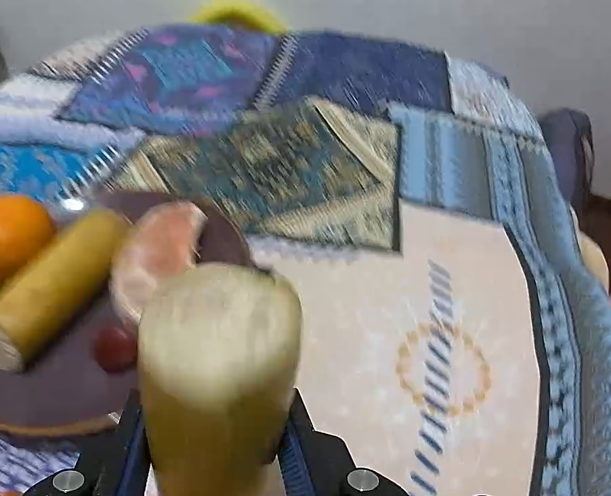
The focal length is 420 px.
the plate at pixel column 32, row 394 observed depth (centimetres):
15.8
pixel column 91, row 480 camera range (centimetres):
6.4
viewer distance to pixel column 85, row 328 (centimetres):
19.5
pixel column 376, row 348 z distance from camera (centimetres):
20.8
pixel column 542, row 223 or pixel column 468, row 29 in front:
pixel column 542, row 223
